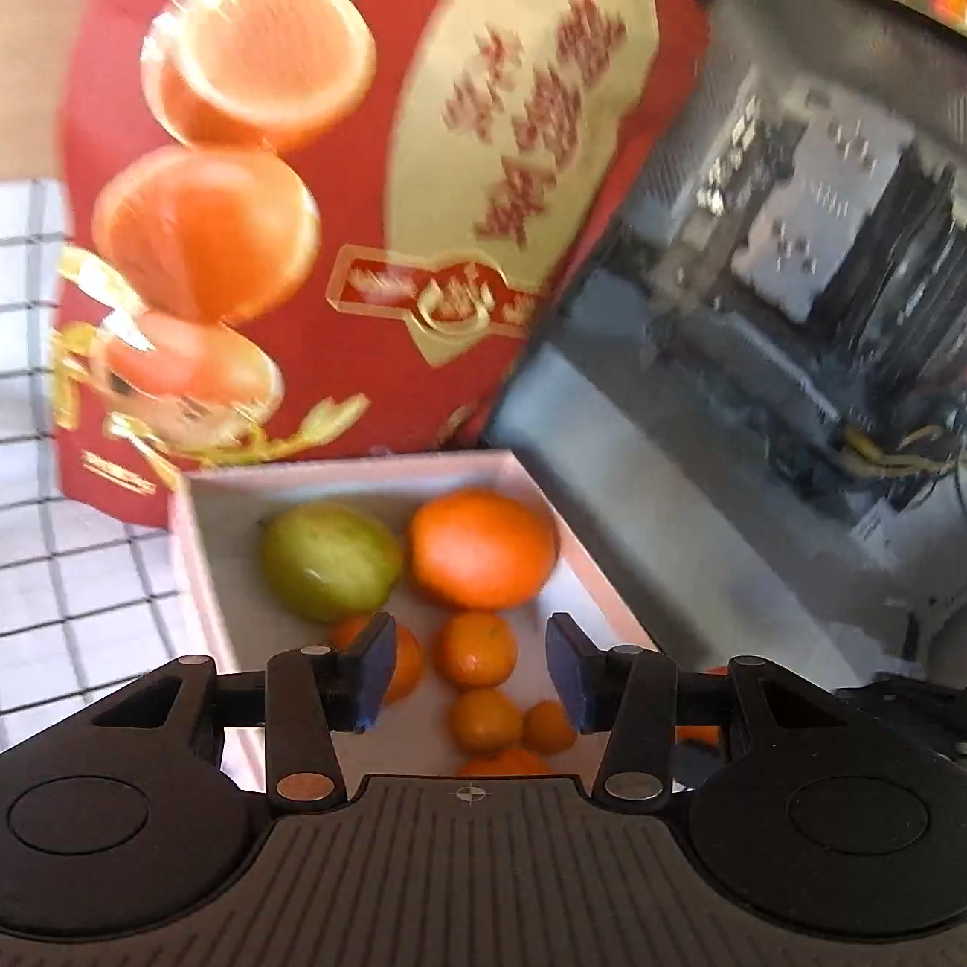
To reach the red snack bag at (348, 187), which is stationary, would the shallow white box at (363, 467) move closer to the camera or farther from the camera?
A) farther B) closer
B) closer
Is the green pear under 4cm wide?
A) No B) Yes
A) No
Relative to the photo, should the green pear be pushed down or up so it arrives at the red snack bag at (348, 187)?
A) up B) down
A) up
